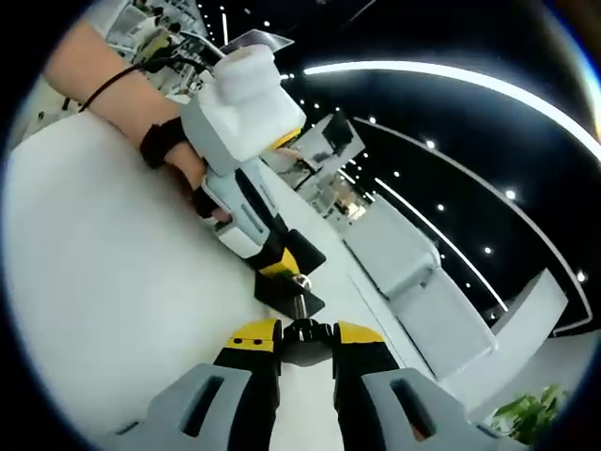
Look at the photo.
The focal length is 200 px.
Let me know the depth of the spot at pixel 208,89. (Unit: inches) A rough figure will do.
3 in from the camera.

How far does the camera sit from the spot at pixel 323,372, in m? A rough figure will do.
The spot at pixel 323,372 sits about 0.13 m away.

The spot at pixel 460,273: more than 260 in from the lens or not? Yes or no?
no

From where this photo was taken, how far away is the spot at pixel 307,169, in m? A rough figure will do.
2.13 m from the camera.

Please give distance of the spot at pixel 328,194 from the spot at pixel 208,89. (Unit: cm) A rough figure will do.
Looks like 341 cm.

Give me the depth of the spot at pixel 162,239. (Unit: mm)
About 101 mm.

